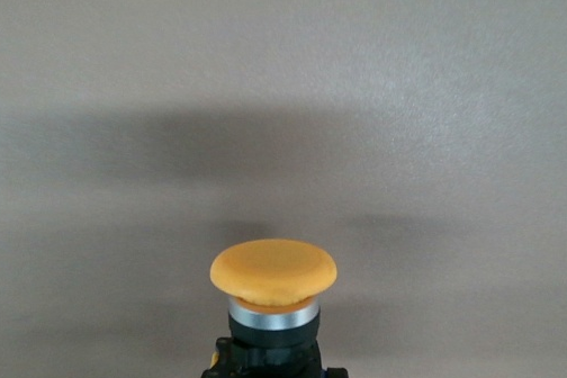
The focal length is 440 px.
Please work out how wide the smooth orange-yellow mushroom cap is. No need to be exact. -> 4 centimetres
